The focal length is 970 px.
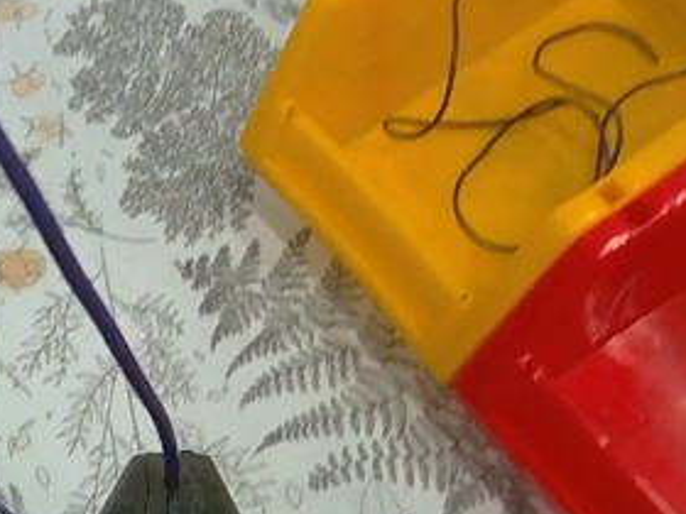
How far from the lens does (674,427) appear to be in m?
0.327

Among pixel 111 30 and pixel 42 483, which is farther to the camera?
pixel 111 30

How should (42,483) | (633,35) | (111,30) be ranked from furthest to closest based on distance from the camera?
1. (111,30)
2. (633,35)
3. (42,483)

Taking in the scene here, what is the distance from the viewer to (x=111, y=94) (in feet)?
1.349

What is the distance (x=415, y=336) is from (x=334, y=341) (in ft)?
0.139

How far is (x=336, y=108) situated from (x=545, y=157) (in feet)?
0.261

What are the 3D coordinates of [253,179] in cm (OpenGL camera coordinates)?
(-3.6, 3.0, -38.6)

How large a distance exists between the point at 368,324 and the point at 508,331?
0.232 feet

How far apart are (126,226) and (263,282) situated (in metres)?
0.062

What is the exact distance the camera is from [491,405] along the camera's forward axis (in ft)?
0.980

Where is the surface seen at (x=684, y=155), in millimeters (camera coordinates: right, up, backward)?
(92, 27, -287)

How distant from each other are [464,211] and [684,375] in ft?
0.303

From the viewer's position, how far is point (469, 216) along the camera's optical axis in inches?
14.29

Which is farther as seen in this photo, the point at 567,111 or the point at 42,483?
the point at 567,111

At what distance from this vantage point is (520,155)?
37.6 centimetres

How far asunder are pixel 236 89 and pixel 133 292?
0.330 ft

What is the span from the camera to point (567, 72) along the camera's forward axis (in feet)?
1.291

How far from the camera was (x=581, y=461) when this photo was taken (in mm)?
283

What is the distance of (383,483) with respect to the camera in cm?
32.3

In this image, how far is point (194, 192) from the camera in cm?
38.4

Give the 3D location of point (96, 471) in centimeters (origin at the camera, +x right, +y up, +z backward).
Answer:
(-8.7, -7.6, -32.9)

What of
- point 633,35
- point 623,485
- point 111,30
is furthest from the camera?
point 111,30

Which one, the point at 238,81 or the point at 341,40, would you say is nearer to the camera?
the point at 341,40
